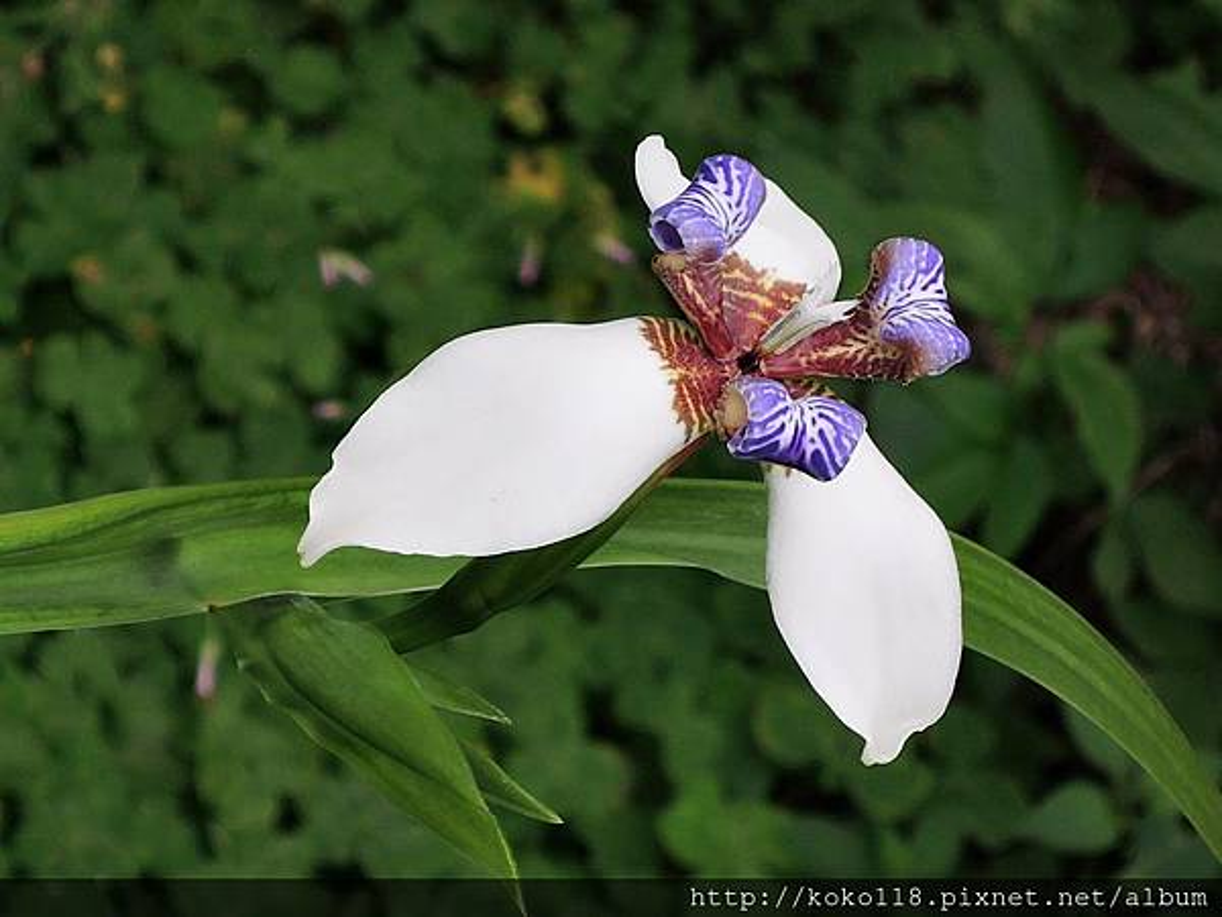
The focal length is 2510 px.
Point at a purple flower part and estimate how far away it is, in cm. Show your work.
Location: (795, 428)
Edge pixels: (748, 416), (856, 445)
Size in pixels = √((856 − 748)² + (445 − 416)²) = 112 px
Physical size ≈ 1.2 cm
Distance = focal length × physical size / size in pixels = 2510 × 1.2 / 112 = 26.9 cm
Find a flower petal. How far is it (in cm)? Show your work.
Location: (504, 445)
Edge pixels: (312, 514), (671, 380)
Size in pixels = √((671 − 312)² + (514 − 380)²) = 383 px
Physical size ≈ 4.0 cm
Distance = focal length × physical size / size in pixels = 2510 × 4.0 / 383 = 26.2 cm
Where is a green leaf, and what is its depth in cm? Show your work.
Location: (369, 718)
Edge pixels: (251, 606), (516, 867)
Size in pixels = √((516 − 251)² + (867 − 606)²) = 372 px
Physical size ≈ 4.4 cm
Distance = focal length × physical size / size in pixels = 2510 × 4.4 / 372 = 29.7 cm
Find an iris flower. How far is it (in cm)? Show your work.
Location: (673, 394)
Edge pixels: (398, 382), (935, 516)
Size in pixels = √((935 − 398)² + (516 − 382)²) = 553 px
Physical size ≈ 6.1 cm
Distance = focal length × physical size / size in pixels = 2510 × 6.1 / 553 = 27.7 cm
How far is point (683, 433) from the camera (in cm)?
27.7
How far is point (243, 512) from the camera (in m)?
0.304
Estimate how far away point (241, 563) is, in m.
0.303
